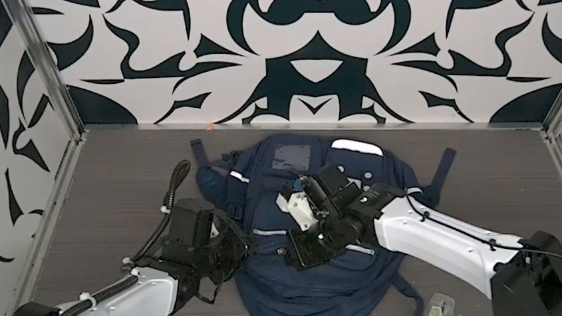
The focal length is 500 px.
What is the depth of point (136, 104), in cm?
123.5
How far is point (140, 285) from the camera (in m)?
0.600
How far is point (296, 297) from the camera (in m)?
0.887
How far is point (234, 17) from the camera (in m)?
1.060
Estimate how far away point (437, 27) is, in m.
1.091
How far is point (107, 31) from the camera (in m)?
1.083
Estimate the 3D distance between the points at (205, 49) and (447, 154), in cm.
60.9
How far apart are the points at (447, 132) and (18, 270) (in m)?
1.027
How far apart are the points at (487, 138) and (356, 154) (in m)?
0.377
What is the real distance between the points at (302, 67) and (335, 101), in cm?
12.7
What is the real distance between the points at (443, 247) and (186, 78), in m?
0.789
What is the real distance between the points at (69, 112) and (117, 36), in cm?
24.6
